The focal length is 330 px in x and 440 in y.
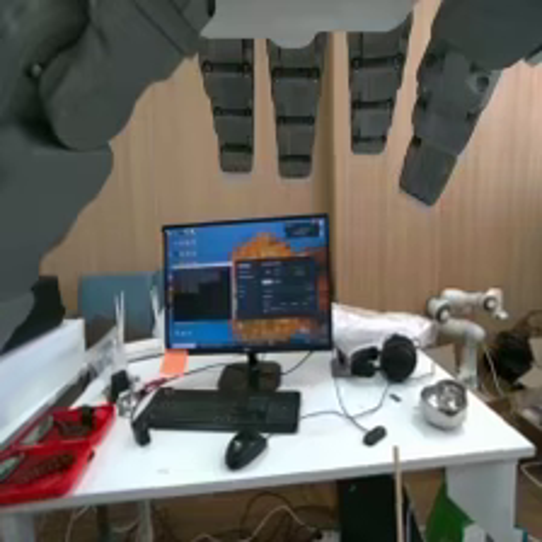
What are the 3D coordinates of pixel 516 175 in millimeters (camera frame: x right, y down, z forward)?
(1985, -584, 2696)

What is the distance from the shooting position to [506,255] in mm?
2745

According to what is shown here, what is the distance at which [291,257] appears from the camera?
105.2 centimetres

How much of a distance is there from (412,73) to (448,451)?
2.362 meters

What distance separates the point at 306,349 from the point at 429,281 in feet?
6.377

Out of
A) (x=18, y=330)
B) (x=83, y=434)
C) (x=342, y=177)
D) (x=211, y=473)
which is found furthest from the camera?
(x=342, y=177)

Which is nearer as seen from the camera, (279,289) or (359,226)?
(279,289)

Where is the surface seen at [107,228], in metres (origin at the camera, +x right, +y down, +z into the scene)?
(-1.339, -0.249, 2.648)

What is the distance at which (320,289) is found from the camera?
1.043 meters

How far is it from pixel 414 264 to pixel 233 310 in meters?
1.968

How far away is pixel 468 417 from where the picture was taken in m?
0.836

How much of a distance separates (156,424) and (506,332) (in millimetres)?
2966

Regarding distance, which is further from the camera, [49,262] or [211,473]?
[49,262]

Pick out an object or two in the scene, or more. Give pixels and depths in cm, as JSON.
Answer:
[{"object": "monitor", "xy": [248, 284], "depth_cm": 106.3}, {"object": "mouse", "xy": [245, 448], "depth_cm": 73.6}, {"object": "shiny bowl", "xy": [444, 405], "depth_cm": 81.2}, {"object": "keyboard", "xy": [218, 412], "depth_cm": 90.2}]

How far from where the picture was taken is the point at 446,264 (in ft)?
8.819

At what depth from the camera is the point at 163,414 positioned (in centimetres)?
90.6

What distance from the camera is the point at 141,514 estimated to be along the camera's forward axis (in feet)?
4.636

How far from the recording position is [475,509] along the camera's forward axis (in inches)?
30.48
